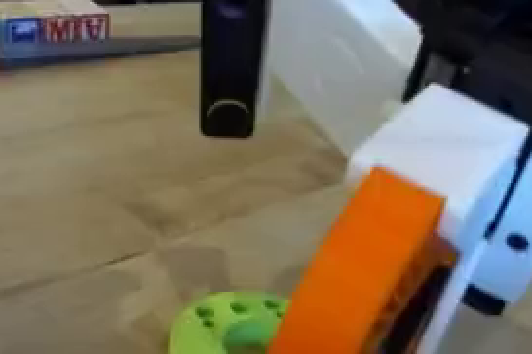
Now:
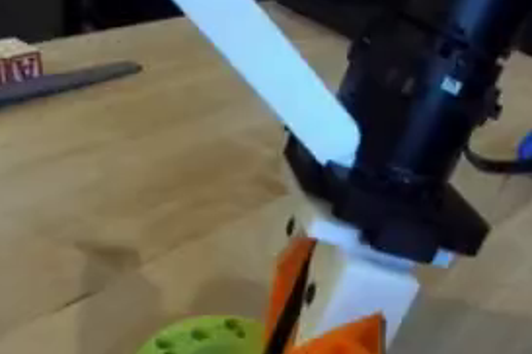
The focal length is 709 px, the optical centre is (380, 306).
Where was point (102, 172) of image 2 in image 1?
[156, 139]
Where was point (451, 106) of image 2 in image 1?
moved
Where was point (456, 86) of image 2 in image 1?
moved
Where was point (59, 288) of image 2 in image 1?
[105, 245]
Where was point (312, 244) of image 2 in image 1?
hidden
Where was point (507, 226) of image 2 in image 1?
out of view
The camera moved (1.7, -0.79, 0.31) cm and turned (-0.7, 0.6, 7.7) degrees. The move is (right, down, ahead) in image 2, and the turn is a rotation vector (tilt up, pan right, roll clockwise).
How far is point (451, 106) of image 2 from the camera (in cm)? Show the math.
In image 1: it moved, so can't triangulate
Estimated depth ≈ 25.5 cm
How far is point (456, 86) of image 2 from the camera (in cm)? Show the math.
In image 1: it moved, so can't triangulate
Estimated depth ≈ 25.3 cm
